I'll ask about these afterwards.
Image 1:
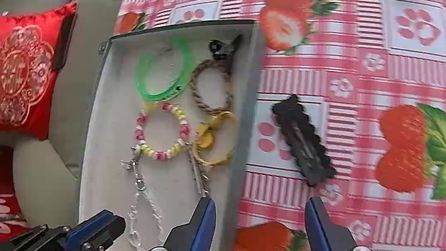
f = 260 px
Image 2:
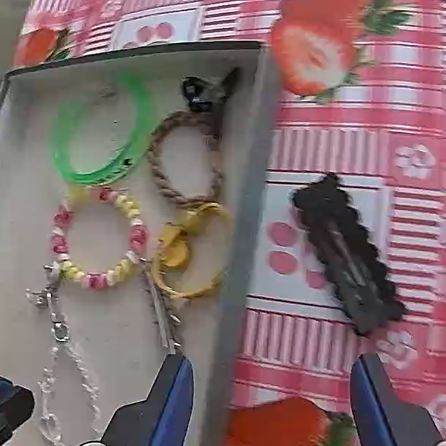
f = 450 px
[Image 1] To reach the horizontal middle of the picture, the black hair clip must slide left.
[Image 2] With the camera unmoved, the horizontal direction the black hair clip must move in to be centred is left.
